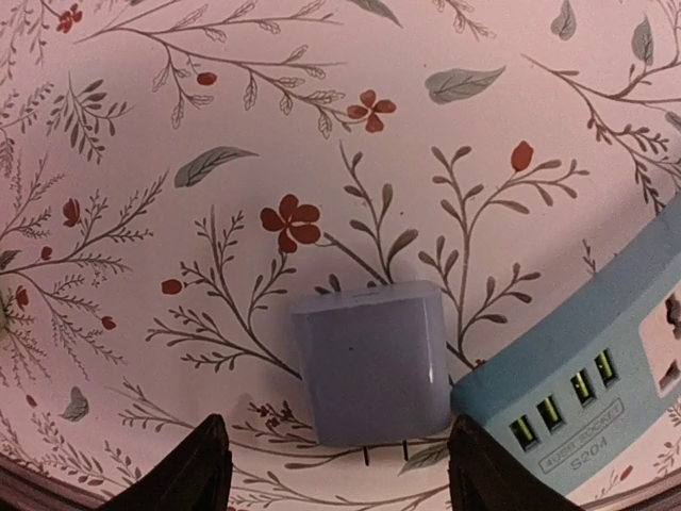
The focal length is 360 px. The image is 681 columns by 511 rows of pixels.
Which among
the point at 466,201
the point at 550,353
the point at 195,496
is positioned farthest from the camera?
the point at 466,201

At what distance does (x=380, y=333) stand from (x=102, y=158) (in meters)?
0.126

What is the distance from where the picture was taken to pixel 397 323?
90 millimetres

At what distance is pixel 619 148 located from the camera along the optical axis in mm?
108

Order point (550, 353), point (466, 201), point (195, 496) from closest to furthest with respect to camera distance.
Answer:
point (195, 496) < point (550, 353) < point (466, 201)

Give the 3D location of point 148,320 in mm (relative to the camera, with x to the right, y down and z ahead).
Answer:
(-72, 27, 124)

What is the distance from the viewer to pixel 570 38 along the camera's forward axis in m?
0.107

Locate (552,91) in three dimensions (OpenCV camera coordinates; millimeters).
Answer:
(80, -59, 109)

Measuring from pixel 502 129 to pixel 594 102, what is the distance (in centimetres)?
4.5

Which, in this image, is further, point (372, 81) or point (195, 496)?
point (372, 81)

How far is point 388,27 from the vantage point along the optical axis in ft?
0.370

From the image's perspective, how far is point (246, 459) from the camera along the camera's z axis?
0.123 m

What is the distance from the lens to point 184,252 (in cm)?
12.2

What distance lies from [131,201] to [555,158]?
0.158m

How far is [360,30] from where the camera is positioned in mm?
114

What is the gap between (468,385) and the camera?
0.355 feet

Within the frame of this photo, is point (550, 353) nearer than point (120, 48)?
Yes

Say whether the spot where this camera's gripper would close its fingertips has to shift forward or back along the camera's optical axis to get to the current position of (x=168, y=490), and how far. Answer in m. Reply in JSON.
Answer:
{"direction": "back", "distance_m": 0.037}

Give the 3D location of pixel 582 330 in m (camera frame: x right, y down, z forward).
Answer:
(0.074, 0.024, 0.090)

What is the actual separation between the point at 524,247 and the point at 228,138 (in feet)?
0.357

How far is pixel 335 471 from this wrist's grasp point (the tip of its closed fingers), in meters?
0.042

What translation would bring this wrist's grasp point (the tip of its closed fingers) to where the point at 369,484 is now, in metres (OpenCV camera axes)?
(0.012, 0.038, 0.027)

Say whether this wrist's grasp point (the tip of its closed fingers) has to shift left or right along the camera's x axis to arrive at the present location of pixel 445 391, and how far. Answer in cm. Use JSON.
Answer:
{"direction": "right", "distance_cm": 2.9}

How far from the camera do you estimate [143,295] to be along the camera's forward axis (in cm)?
12.4

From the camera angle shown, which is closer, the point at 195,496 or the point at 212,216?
the point at 195,496

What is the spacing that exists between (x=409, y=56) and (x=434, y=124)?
0.087ft

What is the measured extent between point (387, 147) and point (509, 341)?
7.8 cm
